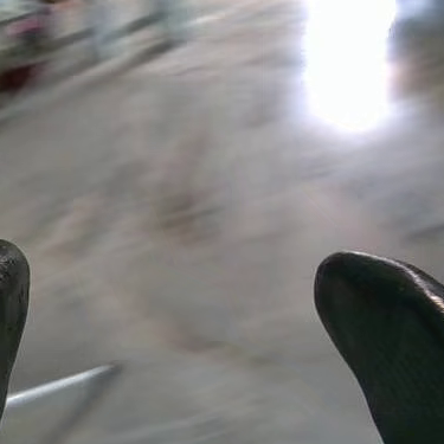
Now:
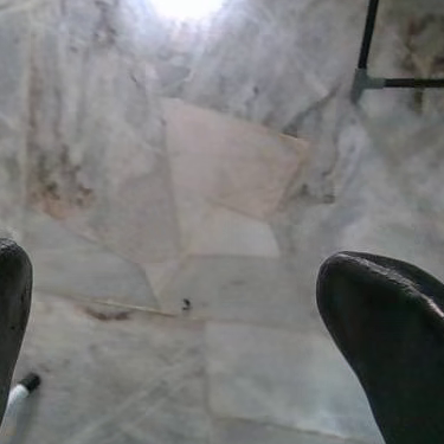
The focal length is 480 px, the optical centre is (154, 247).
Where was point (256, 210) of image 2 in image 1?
hidden
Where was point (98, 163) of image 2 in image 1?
[223, 216]
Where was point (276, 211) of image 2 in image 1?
hidden
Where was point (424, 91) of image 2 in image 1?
out of view
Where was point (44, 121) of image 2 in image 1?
[188, 168]
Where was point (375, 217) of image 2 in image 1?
out of view
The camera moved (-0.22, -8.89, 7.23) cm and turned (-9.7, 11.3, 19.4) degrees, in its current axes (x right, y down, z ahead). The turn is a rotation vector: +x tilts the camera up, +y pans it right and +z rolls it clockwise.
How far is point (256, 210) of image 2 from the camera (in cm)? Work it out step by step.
Same point in image 1: hidden, so can't triangulate
Depth by eye ≈ 87.2 cm
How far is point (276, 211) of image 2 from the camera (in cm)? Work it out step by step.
Same point in image 1: hidden, so can't triangulate
Depth by eye ≈ 86.5 cm
